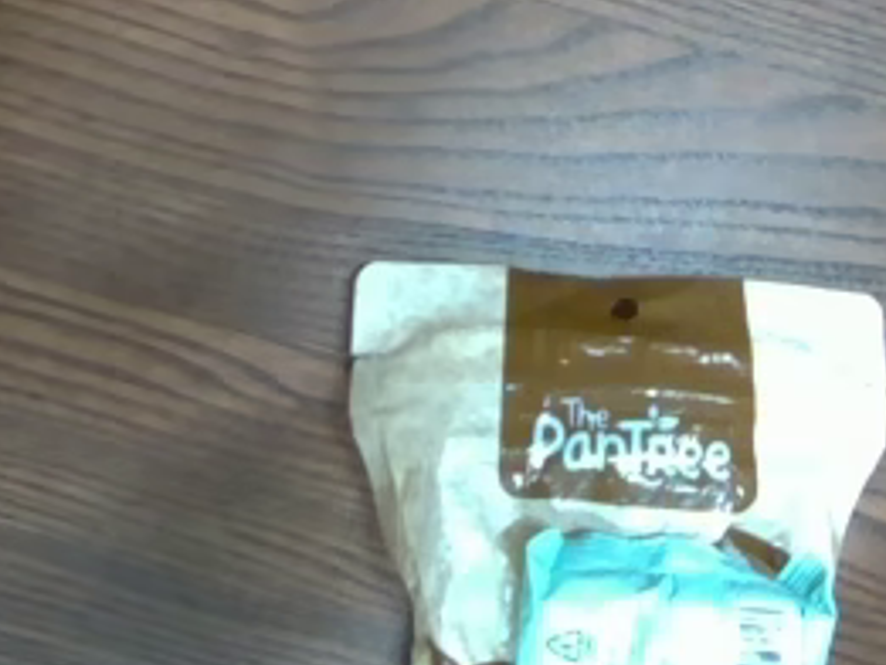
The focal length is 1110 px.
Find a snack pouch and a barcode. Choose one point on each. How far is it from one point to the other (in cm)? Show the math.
Snack pouch: pixel (619, 432), depth ~ 29.6 cm
Barcode: pixel (762, 619), depth ~ 27.2 cm
Gap across the image ~ 5.2 cm
Depth gap = 29.6 - 27.2 = 2.4 cm
Distance = sqrt(gap across the image**2 + depth gap**2) = sqrt(5.2**2 + 2.4**2) = 5.7 cm
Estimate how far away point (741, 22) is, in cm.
34.8
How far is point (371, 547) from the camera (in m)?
0.324
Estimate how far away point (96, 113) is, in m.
0.333
